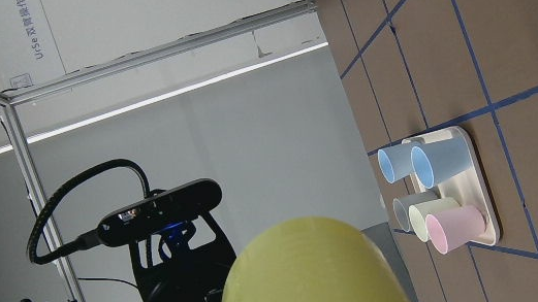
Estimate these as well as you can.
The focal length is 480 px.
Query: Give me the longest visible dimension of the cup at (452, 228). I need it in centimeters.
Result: 10.3 centimetres
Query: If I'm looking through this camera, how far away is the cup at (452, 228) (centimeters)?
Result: 85.2 centimetres
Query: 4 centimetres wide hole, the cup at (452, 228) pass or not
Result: no
